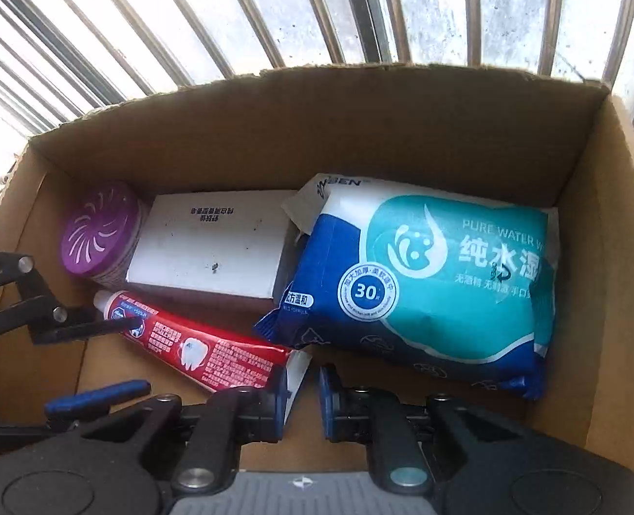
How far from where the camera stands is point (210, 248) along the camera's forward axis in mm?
198

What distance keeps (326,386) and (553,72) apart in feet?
1.614

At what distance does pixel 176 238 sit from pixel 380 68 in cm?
15.3

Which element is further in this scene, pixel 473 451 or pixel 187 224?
pixel 187 224

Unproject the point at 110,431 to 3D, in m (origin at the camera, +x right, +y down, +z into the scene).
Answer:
(-0.048, 0.039, 0.065)

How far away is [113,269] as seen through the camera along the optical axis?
8.20 inches

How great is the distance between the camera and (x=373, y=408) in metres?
0.082

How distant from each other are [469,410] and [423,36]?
0.469 m

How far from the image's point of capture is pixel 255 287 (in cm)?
18.0

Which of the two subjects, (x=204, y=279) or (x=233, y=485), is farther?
(x=204, y=279)

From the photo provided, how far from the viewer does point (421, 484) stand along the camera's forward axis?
5.1 cm

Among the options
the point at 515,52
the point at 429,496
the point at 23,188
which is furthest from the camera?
the point at 515,52

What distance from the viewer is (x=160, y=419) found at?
70mm

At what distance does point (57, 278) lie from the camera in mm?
210

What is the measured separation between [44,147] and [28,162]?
0.015 meters

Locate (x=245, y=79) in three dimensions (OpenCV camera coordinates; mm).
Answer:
(-30, -77, 137)

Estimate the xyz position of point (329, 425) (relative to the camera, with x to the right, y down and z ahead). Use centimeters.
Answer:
(0.3, 4.3, 8.5)

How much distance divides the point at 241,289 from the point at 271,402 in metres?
0.099

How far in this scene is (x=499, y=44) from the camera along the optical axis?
1.194 ft

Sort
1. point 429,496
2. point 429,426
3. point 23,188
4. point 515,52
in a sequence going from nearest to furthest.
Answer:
point 429,496
point 429,426
point 23,188
point 515,52

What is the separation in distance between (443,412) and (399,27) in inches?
18.34

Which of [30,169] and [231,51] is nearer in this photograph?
[30,169]

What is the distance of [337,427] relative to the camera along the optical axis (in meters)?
0.084
